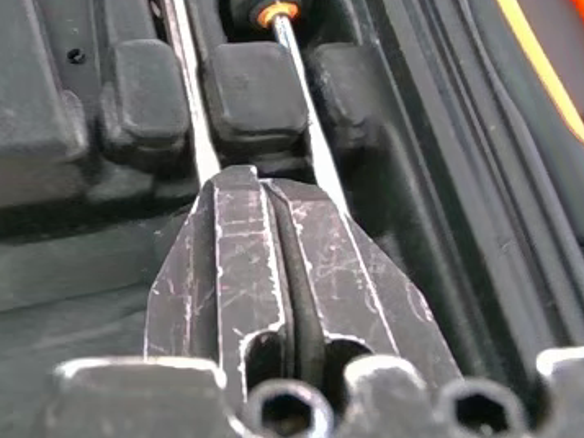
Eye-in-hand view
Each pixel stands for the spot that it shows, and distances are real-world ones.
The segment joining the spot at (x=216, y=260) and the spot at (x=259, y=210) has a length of 0.012 m.
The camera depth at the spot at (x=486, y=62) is 0.135 m.
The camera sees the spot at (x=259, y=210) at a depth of 0.085 m.
